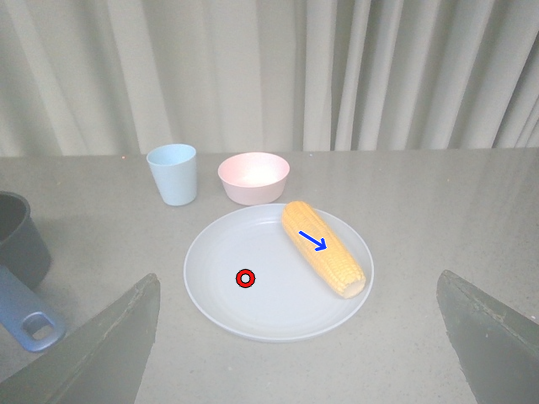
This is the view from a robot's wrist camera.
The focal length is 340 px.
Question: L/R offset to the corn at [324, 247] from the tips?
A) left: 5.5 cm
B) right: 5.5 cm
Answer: B

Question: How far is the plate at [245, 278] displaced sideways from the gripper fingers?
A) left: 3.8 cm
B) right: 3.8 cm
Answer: A

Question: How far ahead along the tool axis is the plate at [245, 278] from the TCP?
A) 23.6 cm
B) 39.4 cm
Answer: A

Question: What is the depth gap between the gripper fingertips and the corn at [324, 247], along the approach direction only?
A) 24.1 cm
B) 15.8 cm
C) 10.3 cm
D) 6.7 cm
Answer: A

